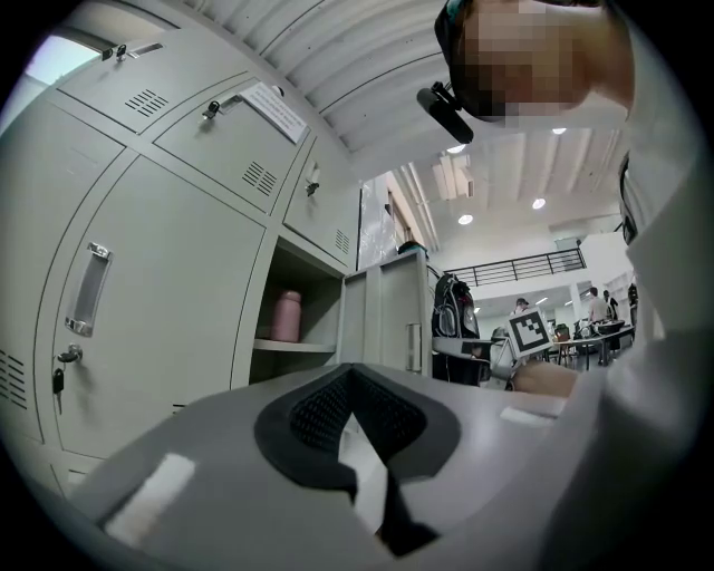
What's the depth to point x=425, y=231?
About 598.1 centimetres.
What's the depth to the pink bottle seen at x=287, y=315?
About 41.7 centimetres.
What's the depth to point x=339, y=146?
About 134.9 centimetres.
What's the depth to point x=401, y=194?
About 427.3 centimetres.
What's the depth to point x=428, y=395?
About 6.6 centimetres.
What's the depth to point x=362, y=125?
About 122.7 centimetres.
